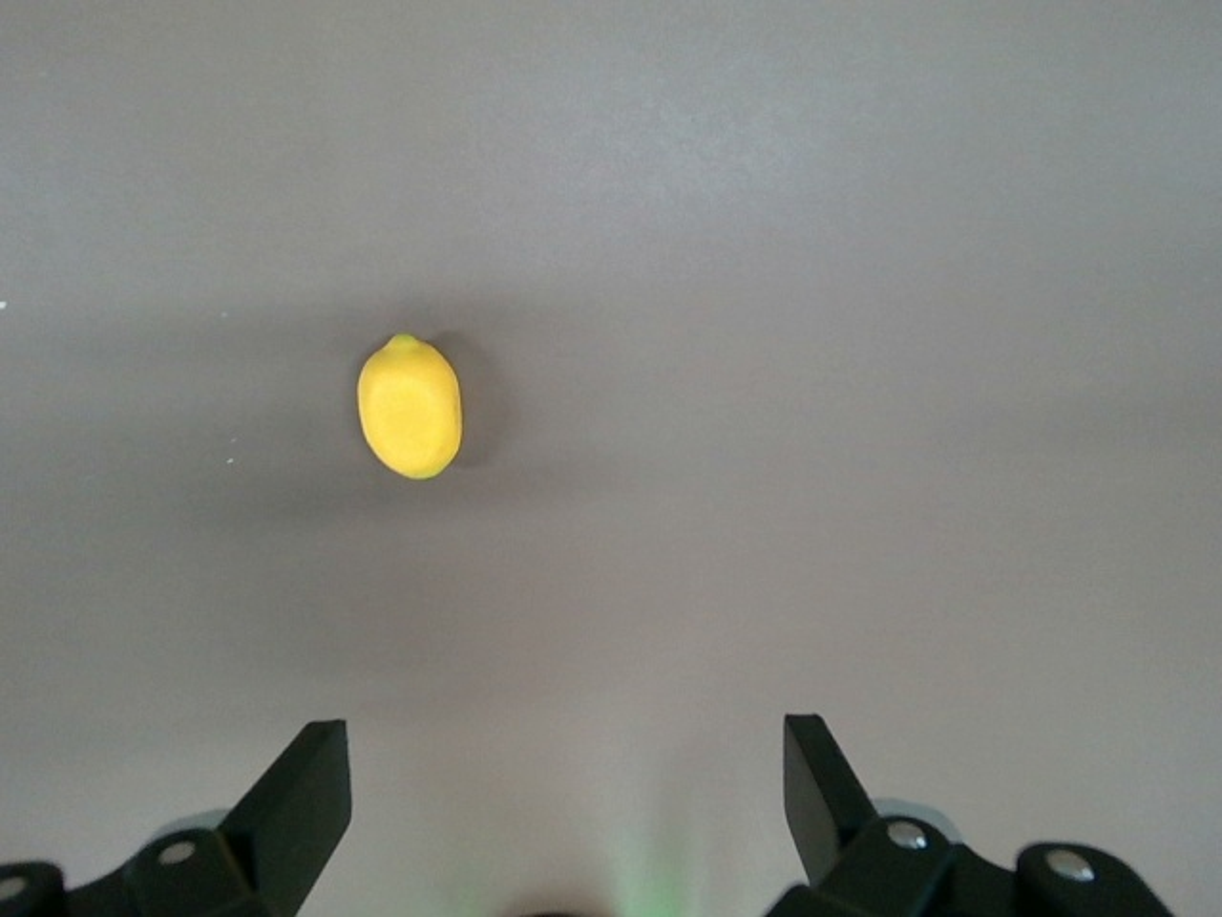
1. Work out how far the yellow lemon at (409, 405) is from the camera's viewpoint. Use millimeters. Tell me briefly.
Seen from the camera, the yellow lemon at (409, 405) lies at a depth of 441 mm.
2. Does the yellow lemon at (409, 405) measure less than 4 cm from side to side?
No
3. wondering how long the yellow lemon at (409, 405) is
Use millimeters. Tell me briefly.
Physically, the yellow lemon at (409, 405) is about 87 mm in length.
